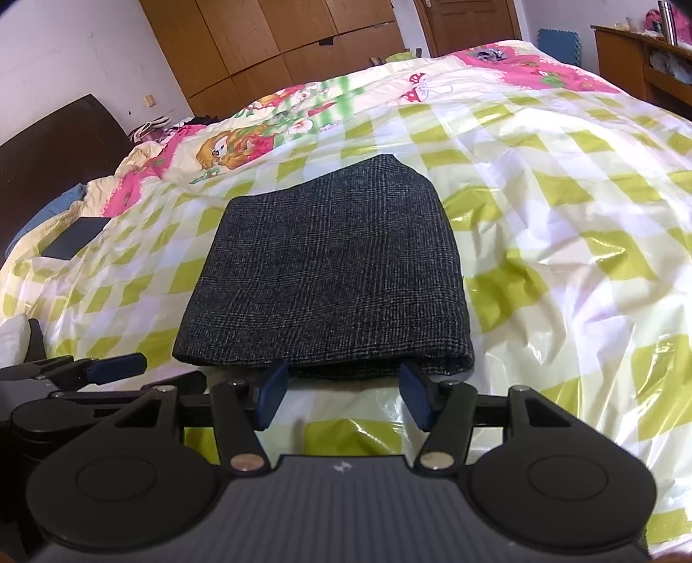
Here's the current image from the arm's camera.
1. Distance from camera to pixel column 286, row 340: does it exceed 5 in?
Yep.
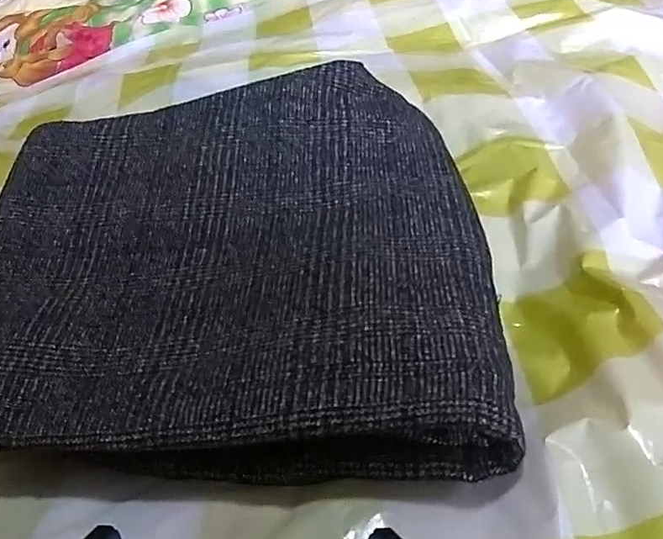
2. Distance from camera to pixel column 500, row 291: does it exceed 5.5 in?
Yep.
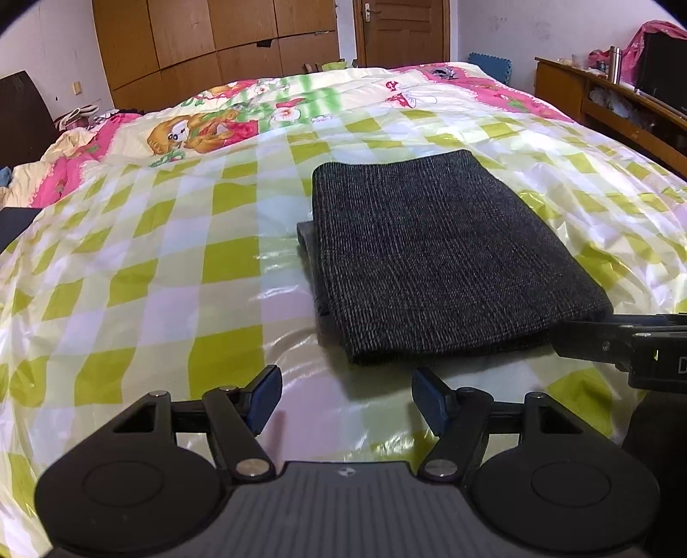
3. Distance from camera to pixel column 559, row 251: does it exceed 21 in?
Nope.
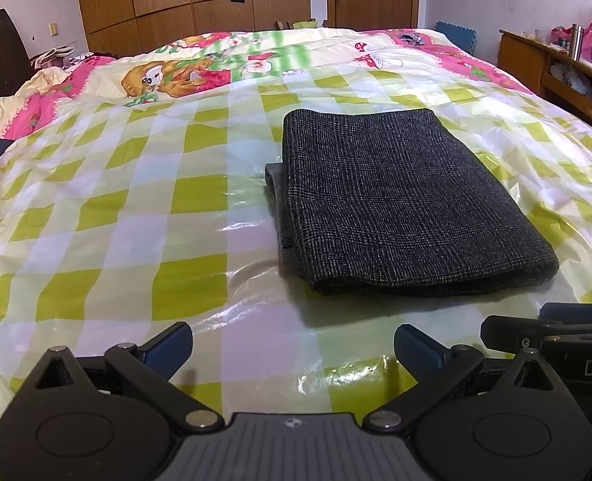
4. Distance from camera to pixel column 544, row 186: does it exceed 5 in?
Yep.
